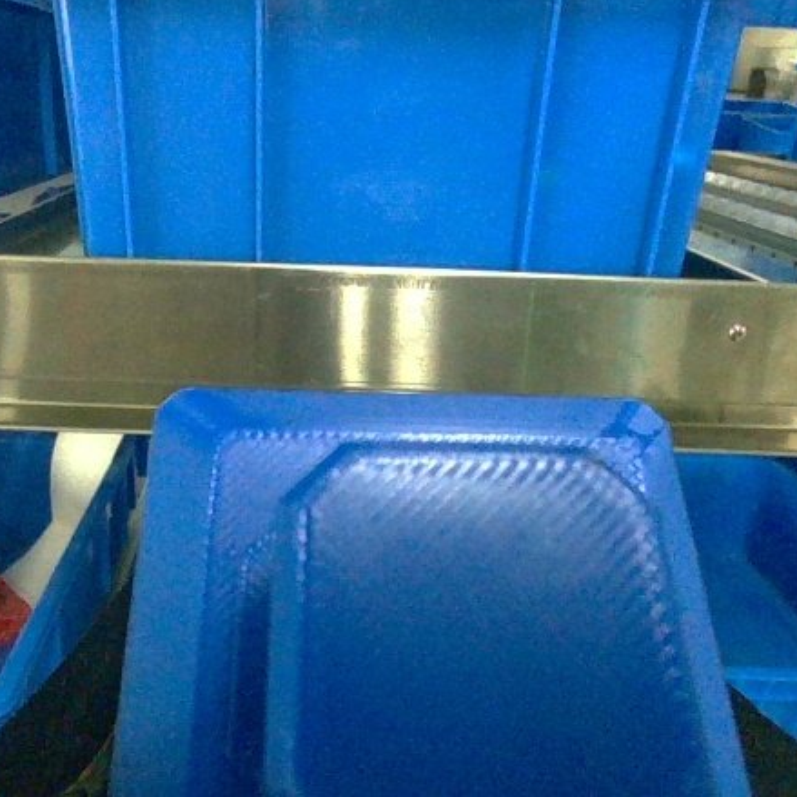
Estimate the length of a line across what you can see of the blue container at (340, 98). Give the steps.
Actual size ≈ 30.7 cm
Opposite edges: (68, 90), (718, 111)
Apparent size = √((718 - 68)² + (111 - 90)²) = 650 px
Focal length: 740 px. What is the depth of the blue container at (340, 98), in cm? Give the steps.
Depth = focal length × actual size / apparent size = 740 × 30.7 / 650 = 35.0 cm
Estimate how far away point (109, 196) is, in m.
0.357
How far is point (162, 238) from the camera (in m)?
0.367
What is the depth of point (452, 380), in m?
0.374
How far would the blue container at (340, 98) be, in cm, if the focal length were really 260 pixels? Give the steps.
Depth = focal length × actual size / apparent size = 260 × 30.7 / 650 = 12.3 cm
